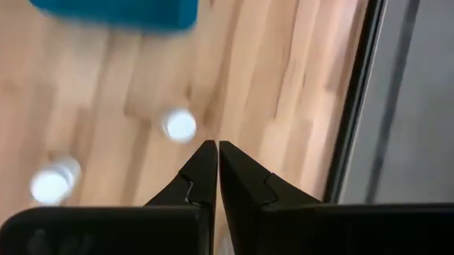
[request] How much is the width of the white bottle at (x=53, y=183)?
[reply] 40mm.
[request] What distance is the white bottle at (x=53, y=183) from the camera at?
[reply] 275mm.
